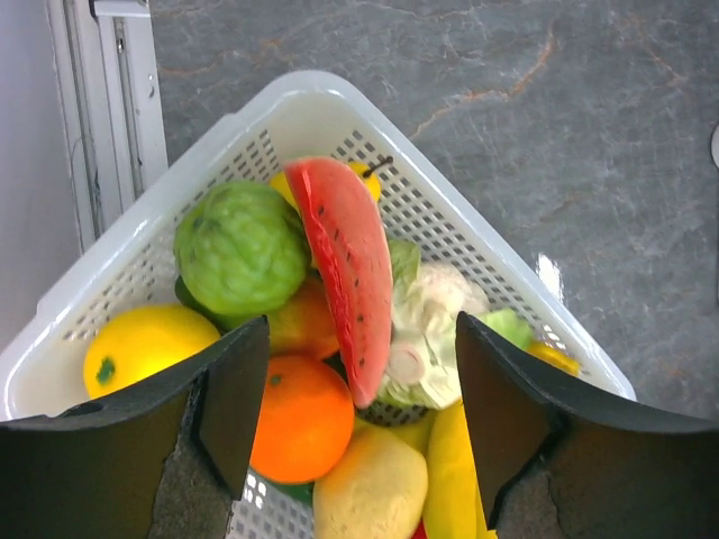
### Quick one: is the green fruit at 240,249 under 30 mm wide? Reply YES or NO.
NO

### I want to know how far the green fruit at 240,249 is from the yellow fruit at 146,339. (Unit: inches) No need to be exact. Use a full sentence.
The actual distance between the green fruit at 240,249 and the yellow fruit at 146,339 is close to 3 in.

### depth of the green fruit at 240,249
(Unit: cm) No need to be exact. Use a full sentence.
In this image, the depth of the green fruit at 240,249 is roughly 22 cm.

